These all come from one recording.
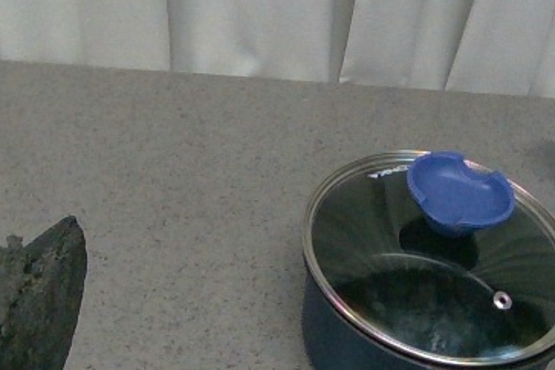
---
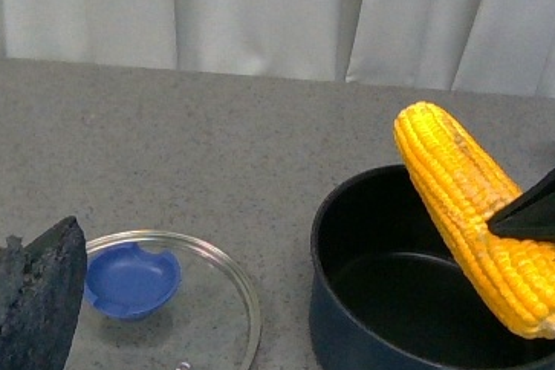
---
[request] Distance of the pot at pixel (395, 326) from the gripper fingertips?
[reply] approx. 34.4 centimeters
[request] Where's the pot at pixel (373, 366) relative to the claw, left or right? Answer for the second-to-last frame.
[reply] right
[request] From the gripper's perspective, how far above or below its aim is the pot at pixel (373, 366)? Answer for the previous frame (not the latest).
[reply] down: 20.7 centimeters
